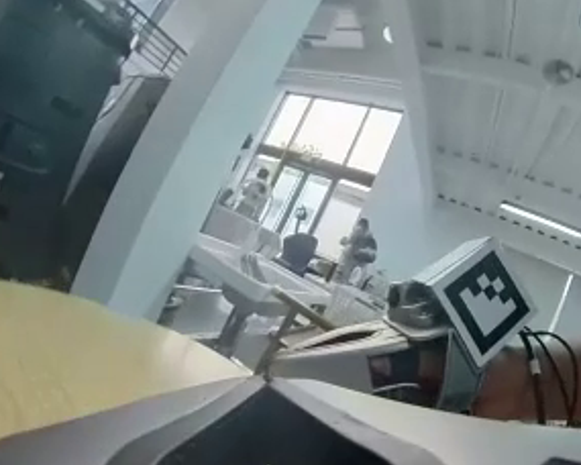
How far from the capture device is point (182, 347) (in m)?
0.438

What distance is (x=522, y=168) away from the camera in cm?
317.3

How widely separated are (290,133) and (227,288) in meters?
5.968

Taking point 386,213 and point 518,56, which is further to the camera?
point 386,213

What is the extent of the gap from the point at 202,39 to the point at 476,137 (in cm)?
331.6

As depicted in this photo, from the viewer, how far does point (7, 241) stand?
2.382ft

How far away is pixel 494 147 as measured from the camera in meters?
3.113

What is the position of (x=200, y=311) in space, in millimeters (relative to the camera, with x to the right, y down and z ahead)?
(-483, 430, 1603)

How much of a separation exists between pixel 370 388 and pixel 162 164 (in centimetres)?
76.5

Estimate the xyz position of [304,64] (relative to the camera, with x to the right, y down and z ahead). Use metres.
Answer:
(0.347, -3.738, 6.287)

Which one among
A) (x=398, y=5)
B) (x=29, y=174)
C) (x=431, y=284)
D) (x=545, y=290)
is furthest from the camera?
(x=545, y=290)

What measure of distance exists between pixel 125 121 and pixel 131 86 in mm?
193

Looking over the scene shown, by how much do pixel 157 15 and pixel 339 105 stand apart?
4.467 m

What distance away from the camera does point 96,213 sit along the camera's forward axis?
1.085 metres

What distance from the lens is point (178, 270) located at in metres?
0.912

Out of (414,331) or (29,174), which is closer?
(414,331)

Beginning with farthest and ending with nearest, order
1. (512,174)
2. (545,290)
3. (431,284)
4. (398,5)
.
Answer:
(545,290) → (512,174) → (398,5) → (431,284)

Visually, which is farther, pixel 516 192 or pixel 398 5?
pixel 516 192

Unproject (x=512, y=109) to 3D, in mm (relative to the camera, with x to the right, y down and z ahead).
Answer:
(2053, -1108, 2377)

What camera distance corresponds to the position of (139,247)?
0.764m

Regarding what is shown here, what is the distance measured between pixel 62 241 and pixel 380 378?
1310mm

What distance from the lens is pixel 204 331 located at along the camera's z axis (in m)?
1.557

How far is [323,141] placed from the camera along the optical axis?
603.5cm
